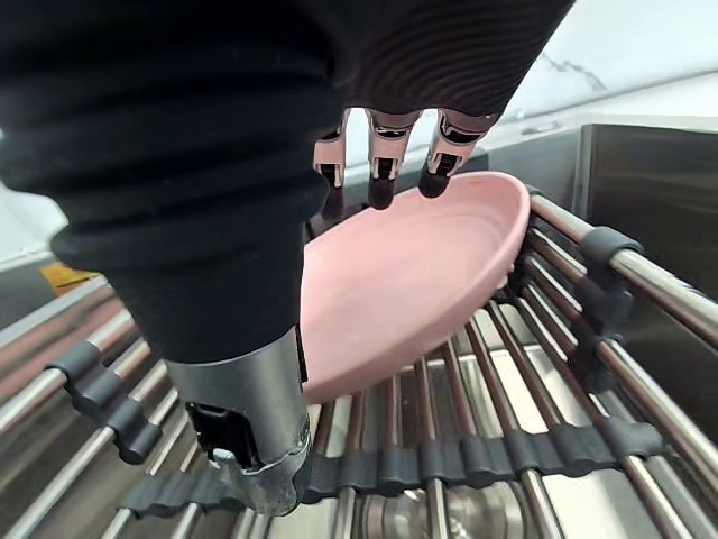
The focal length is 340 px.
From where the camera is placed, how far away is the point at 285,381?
0.207 feet

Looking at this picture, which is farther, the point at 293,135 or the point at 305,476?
the point at 305,476

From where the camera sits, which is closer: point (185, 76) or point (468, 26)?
point (185, 76)

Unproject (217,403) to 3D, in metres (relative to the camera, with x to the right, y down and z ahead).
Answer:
(-0.023, 0.021, 0.060)

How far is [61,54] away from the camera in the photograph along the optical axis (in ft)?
0.111

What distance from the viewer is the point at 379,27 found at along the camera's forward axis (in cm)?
6.0

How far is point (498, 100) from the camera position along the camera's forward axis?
85mm

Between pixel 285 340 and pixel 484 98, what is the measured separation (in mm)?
75

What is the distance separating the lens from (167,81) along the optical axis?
36 millimetres

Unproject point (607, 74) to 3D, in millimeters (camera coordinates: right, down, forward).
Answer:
(273, -220, 354)

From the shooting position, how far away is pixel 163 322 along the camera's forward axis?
0.052m

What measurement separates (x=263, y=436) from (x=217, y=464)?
14mm

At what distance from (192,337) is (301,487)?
45mm

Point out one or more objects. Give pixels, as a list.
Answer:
- steel wire rack (471, 459)

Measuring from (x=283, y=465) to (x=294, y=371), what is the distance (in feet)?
0.067

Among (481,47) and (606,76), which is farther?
(606,76)

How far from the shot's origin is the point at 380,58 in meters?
0.068

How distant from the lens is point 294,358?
0.212 feet
